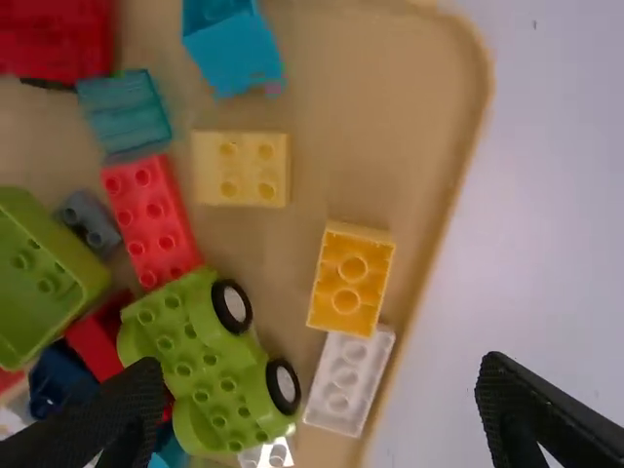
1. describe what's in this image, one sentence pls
A wrist or gripper camera view of colorful toy building blocks, including a green wheeled piece, in a tan tray on a pale surface, with dark gripper fingertips at the lower edges.
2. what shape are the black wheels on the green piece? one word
Round
3. From where this photo was taken, how far away is point (349, 453) in inches? Round it.
The camera is 9 in from point (349, 453).
4. Need depth of the pale yellow block at (240, 170) from the camera. Measure in inches. Round it.
The camera is 7 in from the pale yellow block at (240, 170).
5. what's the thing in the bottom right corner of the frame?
It's a dark gripper finger.
